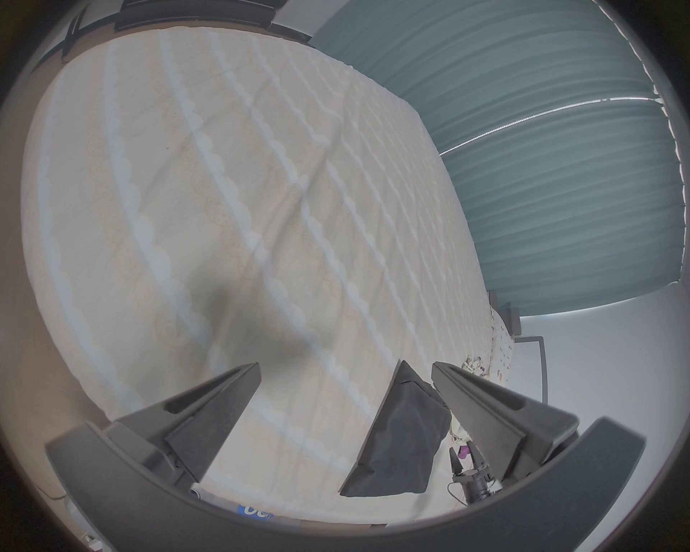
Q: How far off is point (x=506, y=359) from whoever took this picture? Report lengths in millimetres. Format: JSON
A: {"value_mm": 1045}
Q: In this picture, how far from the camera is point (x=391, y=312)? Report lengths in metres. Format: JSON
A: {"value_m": 0.270}
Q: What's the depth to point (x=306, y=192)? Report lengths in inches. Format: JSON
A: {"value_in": 7.6}
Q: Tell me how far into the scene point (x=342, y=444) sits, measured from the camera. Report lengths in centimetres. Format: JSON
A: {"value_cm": 16.9}
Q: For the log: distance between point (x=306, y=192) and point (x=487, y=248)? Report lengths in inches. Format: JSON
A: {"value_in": 66.7}
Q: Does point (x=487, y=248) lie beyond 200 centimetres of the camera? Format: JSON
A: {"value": false}
